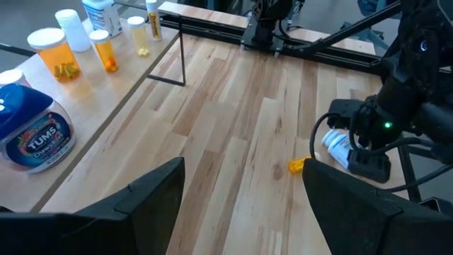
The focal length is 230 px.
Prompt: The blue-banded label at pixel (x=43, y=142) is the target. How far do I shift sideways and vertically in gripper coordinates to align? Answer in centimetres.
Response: left by 20.6 cm / down by 4.0 cm

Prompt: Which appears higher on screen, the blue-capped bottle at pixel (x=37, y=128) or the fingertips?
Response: the blue-capped bottle at pixel (x=37, y=128)

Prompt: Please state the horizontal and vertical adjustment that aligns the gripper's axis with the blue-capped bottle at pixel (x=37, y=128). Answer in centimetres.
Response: left by 20.3 cm / down by 2.2 cm

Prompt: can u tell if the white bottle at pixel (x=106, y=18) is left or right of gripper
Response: left

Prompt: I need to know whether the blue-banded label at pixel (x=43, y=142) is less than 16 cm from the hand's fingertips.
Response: nope

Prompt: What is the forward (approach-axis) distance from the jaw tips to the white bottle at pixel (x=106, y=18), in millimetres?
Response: ~351 mm

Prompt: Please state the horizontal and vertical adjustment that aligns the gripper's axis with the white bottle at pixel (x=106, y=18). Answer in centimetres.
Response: left by 22.8 cm / up by 10.2 cm

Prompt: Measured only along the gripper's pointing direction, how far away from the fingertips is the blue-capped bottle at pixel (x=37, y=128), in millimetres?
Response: ~117 mm

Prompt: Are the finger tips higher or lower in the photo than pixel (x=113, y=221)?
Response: higher

